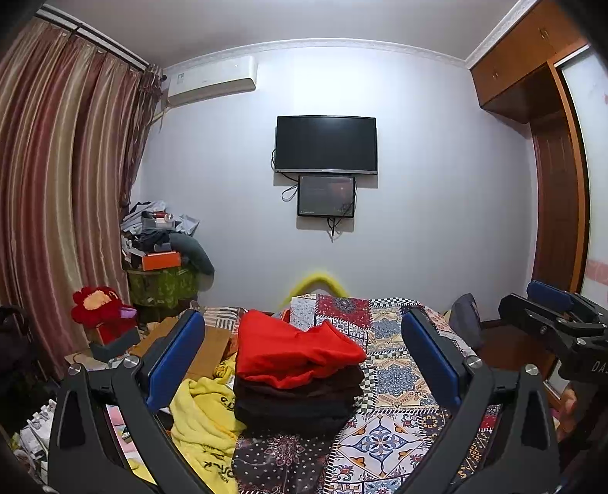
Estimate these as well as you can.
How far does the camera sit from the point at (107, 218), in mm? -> About 1317 mm from the camera.
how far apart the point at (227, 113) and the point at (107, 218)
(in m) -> Roughly 1.31 m.
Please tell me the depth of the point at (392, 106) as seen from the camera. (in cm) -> I'd estimate 156 cm.
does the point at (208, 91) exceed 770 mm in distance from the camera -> yep
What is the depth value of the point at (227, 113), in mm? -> Estimated at 1710 mm.
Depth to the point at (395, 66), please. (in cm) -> Roughly 150 cm.
